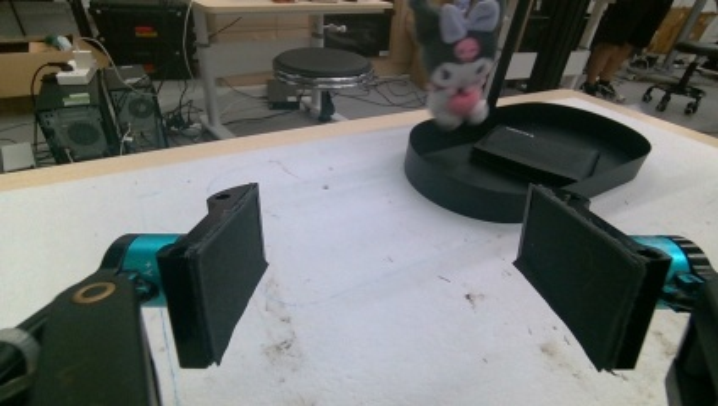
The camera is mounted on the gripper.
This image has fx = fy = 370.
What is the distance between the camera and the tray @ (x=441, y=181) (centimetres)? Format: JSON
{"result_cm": 30.5}

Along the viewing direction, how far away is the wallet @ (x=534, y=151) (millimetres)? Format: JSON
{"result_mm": 385}

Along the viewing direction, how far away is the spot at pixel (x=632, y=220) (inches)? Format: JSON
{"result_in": 12.6}

